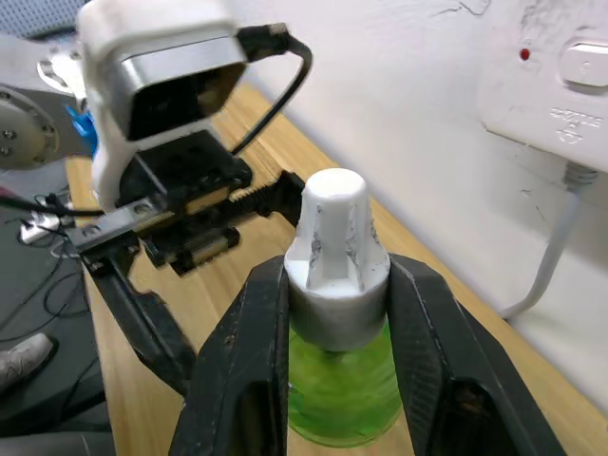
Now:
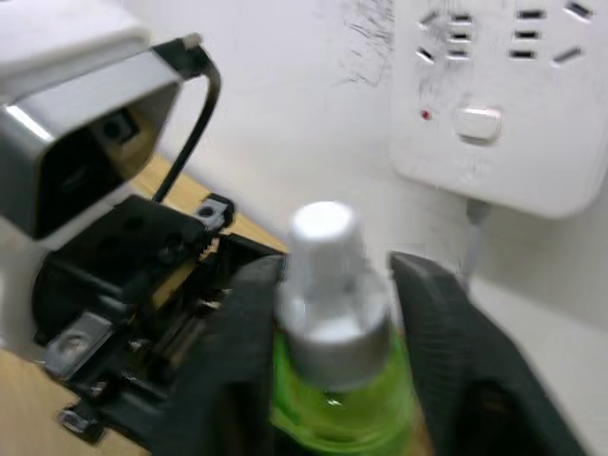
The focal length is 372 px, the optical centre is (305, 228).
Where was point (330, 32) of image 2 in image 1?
out of view
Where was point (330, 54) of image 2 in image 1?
out of view
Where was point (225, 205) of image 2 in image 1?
moved
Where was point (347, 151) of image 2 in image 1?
[438, 94]
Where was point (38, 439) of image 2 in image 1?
hidden
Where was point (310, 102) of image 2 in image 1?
[403, 35]
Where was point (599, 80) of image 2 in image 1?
out of view
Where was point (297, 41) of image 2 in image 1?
out of view
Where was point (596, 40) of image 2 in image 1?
out of view
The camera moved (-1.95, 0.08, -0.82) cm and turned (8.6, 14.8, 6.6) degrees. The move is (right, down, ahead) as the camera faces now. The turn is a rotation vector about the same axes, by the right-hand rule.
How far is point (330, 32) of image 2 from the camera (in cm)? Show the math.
In image 1: out of view, so can't triangulate
Depth ≈ 26.2 cm
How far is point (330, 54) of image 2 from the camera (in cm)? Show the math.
In image 1: out of view, so can't triangulate
Depth ≈ 27.1 cm
